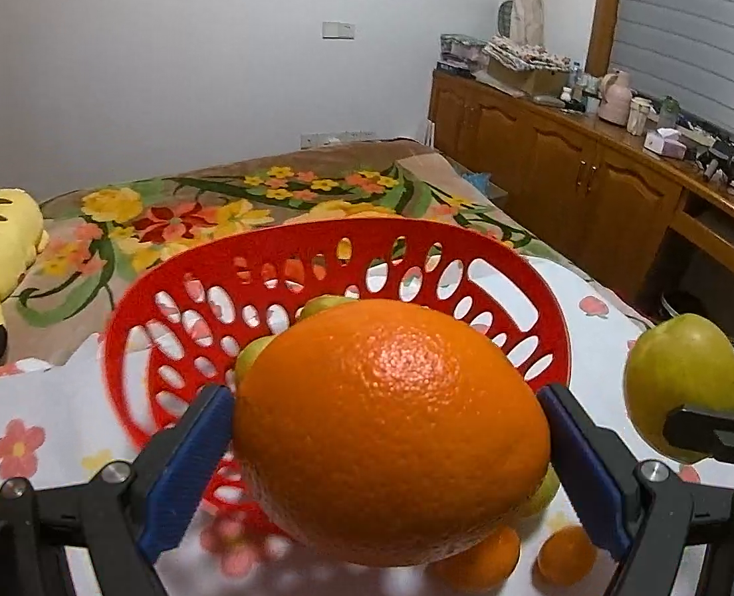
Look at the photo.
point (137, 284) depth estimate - 8.1in
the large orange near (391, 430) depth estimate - 3.1in
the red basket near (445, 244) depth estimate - 11.5in
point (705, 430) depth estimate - 4.2in
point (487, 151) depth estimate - 72.6in
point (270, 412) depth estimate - 3.6in
